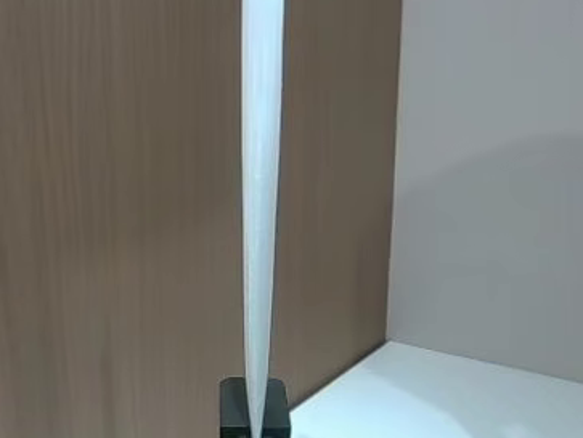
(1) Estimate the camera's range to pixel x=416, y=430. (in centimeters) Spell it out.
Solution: fifty-eight centimetres
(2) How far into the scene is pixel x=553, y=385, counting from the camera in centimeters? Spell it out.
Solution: sixty-nine centimetres
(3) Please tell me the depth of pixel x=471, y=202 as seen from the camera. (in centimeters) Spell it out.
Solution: seventy-two centimetres
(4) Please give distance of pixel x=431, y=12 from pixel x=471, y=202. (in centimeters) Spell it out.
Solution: twenty-one centimetres
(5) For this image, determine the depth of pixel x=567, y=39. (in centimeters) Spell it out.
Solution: sixty-five centimetres
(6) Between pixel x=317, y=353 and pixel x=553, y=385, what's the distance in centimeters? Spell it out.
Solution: twenty-six centimetres
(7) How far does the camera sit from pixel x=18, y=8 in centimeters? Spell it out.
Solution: thirty-one centimetres
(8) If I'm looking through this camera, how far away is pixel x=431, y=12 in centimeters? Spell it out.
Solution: seventy centimetres
